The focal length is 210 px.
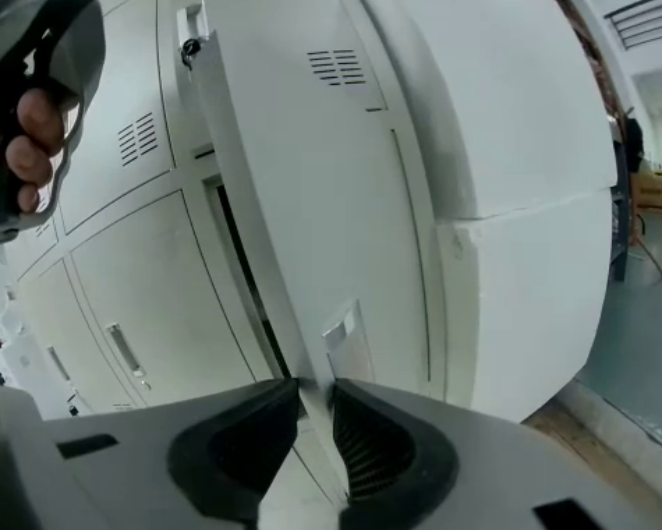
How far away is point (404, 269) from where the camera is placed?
0.290 metres

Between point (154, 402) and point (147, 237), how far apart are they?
0.323 m

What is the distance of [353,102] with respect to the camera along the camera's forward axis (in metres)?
0.239

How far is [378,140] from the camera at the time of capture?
25.4 cm

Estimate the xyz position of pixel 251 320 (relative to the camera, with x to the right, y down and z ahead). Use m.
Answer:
(-0.114, 0.078, 0.282)

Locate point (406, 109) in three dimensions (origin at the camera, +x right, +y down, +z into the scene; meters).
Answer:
(0.104, -0.216, 0.251)

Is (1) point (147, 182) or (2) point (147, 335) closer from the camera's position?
(1) point (147, 182)

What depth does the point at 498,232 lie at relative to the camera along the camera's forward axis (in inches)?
8.80

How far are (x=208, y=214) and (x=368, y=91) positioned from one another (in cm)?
26.7

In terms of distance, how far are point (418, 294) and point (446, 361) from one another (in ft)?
0.519

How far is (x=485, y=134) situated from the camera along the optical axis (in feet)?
0.697

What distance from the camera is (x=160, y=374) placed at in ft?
0.905

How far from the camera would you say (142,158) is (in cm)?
21.8

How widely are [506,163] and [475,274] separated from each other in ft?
0.511

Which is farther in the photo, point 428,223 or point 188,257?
point 428,223

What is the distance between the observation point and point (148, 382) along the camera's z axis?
27.6cm

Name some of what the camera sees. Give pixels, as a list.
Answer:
- open locker door (297, 166)

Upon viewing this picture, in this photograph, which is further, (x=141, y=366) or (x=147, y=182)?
(x=141, y=366)
